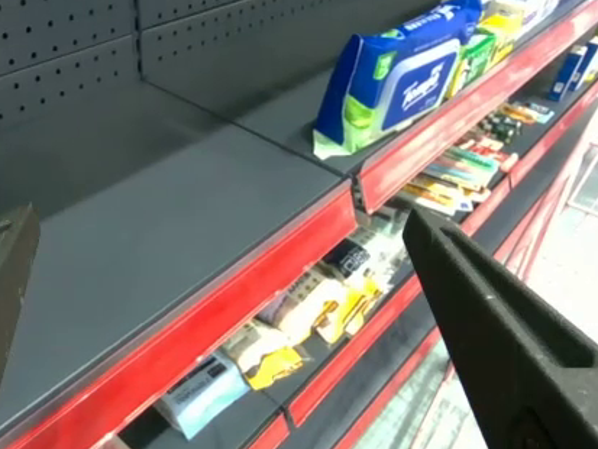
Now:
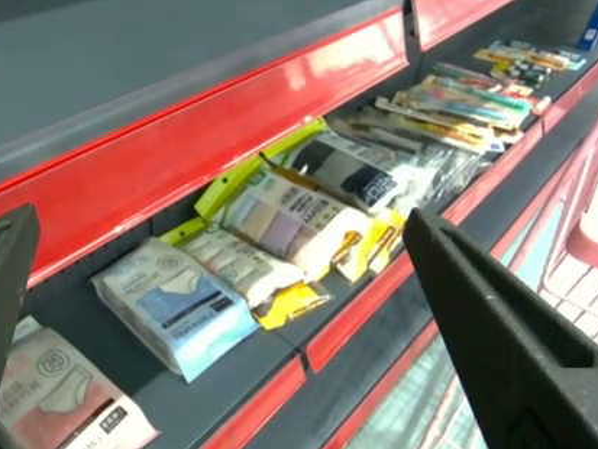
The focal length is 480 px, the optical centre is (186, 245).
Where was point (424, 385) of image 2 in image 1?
[404, 416]
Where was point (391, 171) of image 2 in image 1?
[366, 244]
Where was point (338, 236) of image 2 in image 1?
[317, 305]
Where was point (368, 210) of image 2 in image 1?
[344, 281]
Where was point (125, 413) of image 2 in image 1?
out of view
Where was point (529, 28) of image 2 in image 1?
hidden
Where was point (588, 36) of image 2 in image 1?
[556, 89]
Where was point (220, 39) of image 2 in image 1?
[211, 250]
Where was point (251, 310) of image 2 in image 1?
[242, 374]
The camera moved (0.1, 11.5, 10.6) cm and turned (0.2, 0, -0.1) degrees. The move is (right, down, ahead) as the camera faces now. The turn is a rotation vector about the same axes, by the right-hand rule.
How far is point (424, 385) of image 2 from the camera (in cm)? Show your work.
Match in image 1: (404, 416)
Lens distortion: small
Without the rotation = (404, 416) rotated by (-0.2, 0, 0.1) degrees = (404, 418)
Parallax in y = 418 - 385 = 33 px
Pixels from centre = 418 - 245 = 173 px
Depth = (focal length * move down - pixels from centre * move ahead) / parallax = (480 * 11.5 - 173 * 10.6) / 33 = (5520 - 1833.8) / 33 = 3686.2 / 33 = 111.7 cm
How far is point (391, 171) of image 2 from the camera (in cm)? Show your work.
Match in image 1: (366, 244)
Lens distortion: small
Without the rotation = (366, 244) rotated by (-0.2, 0, 0.1) degrees = (366, 246)
Parallax in y = 246 - 171 = 75 px
Pixels from centre = 246 - 245 = 1 px
Depth = (focal length * move down - pixels from centre * move ahead) / parallax = (480 * 11.5 - 1 * 10.6) / 75 = (5520 - 10.6) / 75 = 5509.4 / 75 = 73.5 cm
